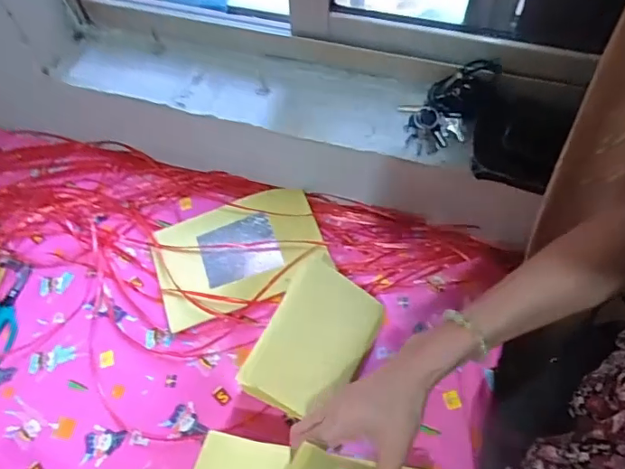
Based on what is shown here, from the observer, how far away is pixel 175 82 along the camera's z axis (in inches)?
28.61

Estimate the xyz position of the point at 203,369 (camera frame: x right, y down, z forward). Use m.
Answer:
(-0.138, 0.170, 0.638)

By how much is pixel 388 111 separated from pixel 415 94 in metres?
0.04

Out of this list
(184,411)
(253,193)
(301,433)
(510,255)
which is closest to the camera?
(301,433)

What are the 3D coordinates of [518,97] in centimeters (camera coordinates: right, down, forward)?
(24.6, -16.4, 60.1)

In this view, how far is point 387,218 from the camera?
2.369 ft

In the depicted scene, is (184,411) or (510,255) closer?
(184,411)

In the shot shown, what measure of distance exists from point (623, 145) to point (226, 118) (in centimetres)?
47.1

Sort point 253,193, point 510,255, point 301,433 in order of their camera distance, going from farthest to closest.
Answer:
point 253,193
point 510,255
point 301,433

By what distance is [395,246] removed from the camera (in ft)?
2.29

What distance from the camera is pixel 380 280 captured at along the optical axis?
2.246 feet

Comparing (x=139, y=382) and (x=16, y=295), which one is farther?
(x=16, y=295)

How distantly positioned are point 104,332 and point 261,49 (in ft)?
1.45

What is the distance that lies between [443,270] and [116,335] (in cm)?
44.5

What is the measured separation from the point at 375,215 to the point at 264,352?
26.4 cm

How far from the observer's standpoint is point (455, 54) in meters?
0.61

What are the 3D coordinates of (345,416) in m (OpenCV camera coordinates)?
(0.028, 0.155, 0.430)

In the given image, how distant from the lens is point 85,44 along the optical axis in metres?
0.80

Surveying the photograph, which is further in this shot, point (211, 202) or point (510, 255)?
point (211, 202)

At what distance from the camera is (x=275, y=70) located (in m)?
0.70

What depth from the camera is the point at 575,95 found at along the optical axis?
58.3 centimetres

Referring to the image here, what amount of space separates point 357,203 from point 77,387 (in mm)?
445

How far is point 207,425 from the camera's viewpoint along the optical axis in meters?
0.60
